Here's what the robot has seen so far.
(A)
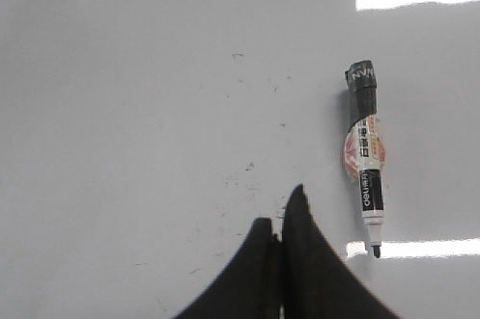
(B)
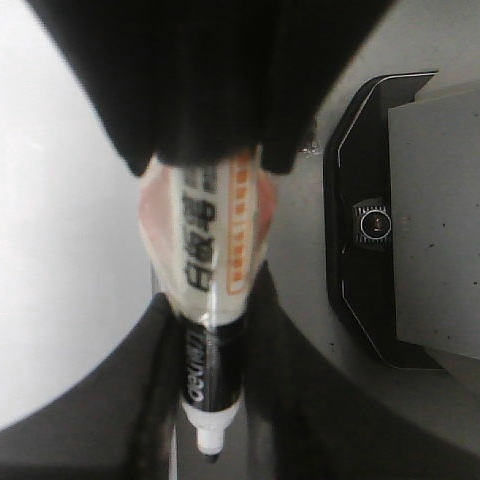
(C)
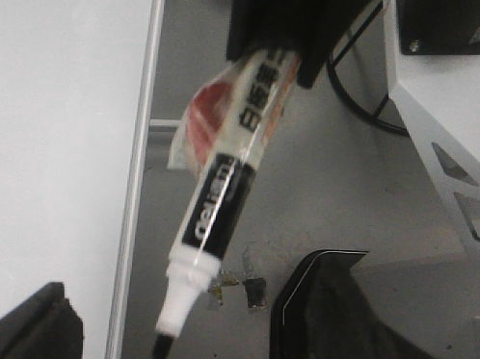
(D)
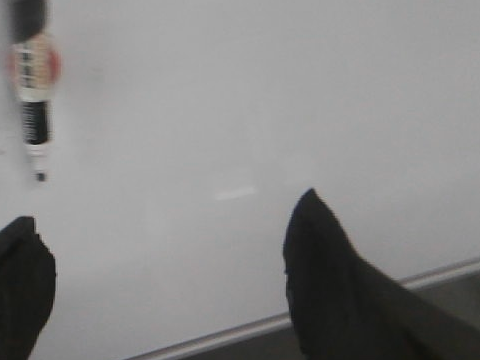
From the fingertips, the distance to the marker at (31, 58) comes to 18.8 centimetres.
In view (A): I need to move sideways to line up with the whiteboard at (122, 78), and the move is 12.6 centimetres to the left.
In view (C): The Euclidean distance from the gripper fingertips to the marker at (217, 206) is 4.3 centimetres.
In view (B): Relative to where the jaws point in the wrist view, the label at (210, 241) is 3.6 centimetres up.
